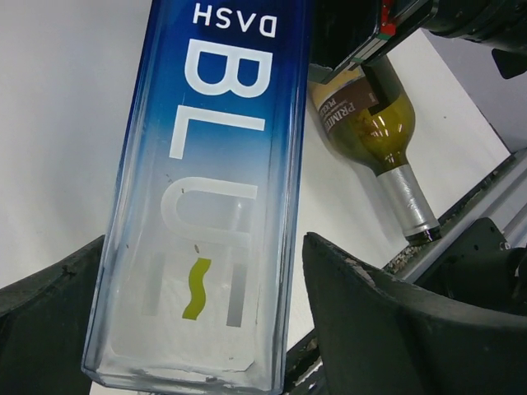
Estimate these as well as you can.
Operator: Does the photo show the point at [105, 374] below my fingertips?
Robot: yes
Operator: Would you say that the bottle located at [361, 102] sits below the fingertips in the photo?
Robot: no
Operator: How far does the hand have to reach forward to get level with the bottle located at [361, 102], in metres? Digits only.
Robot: 0.171
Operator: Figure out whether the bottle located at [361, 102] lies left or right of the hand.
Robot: right
